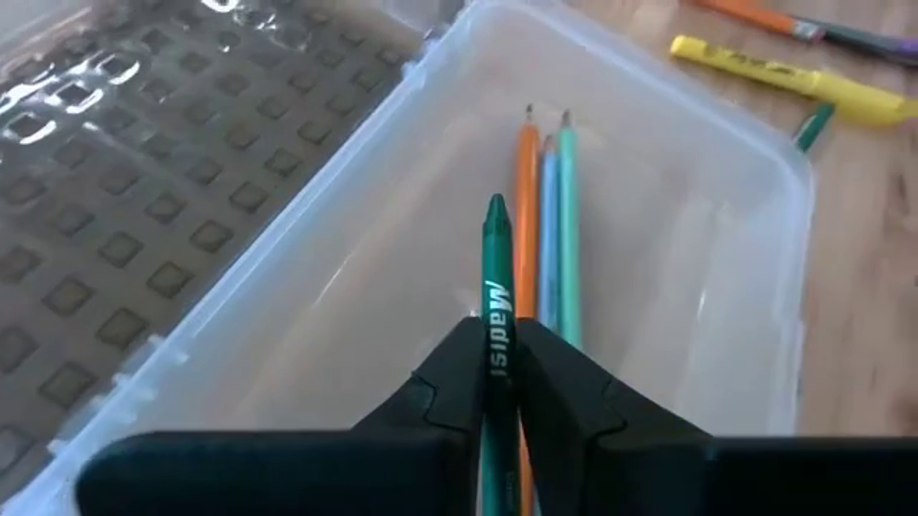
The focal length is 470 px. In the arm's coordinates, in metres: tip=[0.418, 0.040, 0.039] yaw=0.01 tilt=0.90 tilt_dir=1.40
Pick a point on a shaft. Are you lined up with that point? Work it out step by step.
Shaft: at (497, 318)
Spot straight below the gripper: (472, 382)
Gap right in the picture: about -0.005 m (measured in the arm's xy plane; from this camera angle, the point appears right of the landing spot)
Gap up in the picture: about 0.001 m
Picture right, in the arm's axes = (cos(yaw), sin(yaw)) = (cos(0.01), sin(0.01)) = (1.000, 0.010)
Picture up, in the arm's axes = (-sin(yaw), cos(yaw)) = (-0.010, 1.000)
Move = gap right * picture right + gap up * picture up = -0.005 * (1.000, 0.010) + 0.001 * (-0.010, 1.000) = (-0.005, 0.001) m
New position = tip + move = (0.418, 0.040) + (-0.005, 0.001) = (0.413, 0.041) m
Length of the move = sqrt((-0.005)^2 + 0.001^2) = 0.005 m
Lined up (within 0.02 m)? 0.005 < 0.02, so yes
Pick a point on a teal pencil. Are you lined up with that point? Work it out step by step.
Teal pencil: at (568, 215)
Spot straight below the gripper: (472, 382)
Gap right in the picture: about 0.031 m
Gap up in the picture: about 0.055 m
Picture right, in the arm's axes = (cos(yaw), sin(yaw)) = (cos(0.01), sin(0.01)) = (1.000, 0.010)
Picture up, in the arm's axes = (-sin(yaw), cos(yaw)) = (-0.010, 1.000)
Move = gap right * picture right + gap up * picture up = 0.031 * (1.000, 0.010) + 0.055 * (-0.010, 1.000) = (0.030, 0.055) m
New position = tip + move = (0.418, 0.040) + (0.030, 0.055) = (0.448, 0.095) m
Length of the move = sqrt(0.030^2 + 0.055^2) = 0.063 m
Lined up (within 0.02 m)? 0.063 >= 0.02, so no
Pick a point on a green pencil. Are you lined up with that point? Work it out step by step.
Green pencil: at (495, 265)
Spot straight below the gripper: (472, 382)
Gap right in the picture: about -0.005 m (measured in the arm's xy plane; from this camera angle, the point appears right of the landing spot)
Gap up in the picture: about 0.014 m
Picture right, in the arm's axes = (cos(yaw), sin(yaw)) = (cos(0.01), sin(0.01)) = (1.000, 0.010)
Picture up, in the arm's axes = (-sin(yaw), cos(yaw)) = (-0.010, 1.000)
Move = gap right * picture right + gap up * picture up = -0.005 * (1.000, 0.010) + 0.014 * (-0.010, 1.000) = (-0.005, 0.014) m
New position = tip + move = (0.418, 0.040) + (-0.005, 0.014) = (0.413, 0.054) m
Length of the move = sqrt((-0.005)^2 + 0.014^2) = 0.015 m
Lined up (within 0.02 m)? 0.015 < 0.02, so yes
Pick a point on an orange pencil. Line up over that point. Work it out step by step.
Orange pencil: at (527, 215)
Spot straight below the gripper: (472, 382)
Gap right in the picture: about 0.017 m
Gap up in the picture: about 0.054 m
Picture right, in the arm's axes = (cos(yaw), sin(yaw)) = (cos(0.01), sin(0.01)) = (1.000, 0.010)
Picture up, in the arm's axes = (-sin(yaw), cos(yaw)) = (-0.010, 1.000)
Move = gap right * picture right + gap up * picture up = 0.017 * (1.000, 0.010) + 0.054 * (-0.010, 1.000) = (0.016, 0.054) m
New position = tip + move = (0.418, 0.040) + (0.016, 0.054) = (0.434, 0.094) m
Length of the move = sqrt(0.016^2 + 0.054^2) = 0.056 m
Lined up to begin with (within 0.02 m)? 0.056 >= 0.02, so no
